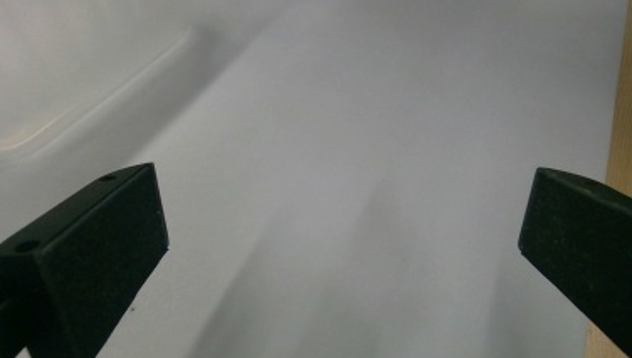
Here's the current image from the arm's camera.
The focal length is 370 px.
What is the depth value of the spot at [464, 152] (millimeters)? 175 mm.
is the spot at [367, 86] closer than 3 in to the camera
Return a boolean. False
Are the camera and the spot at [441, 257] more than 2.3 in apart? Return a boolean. True
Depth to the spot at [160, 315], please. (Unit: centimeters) 12.7 cm.
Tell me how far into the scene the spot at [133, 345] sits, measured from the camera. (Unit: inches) 4.8 in.
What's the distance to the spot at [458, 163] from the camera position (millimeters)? 171 mm.
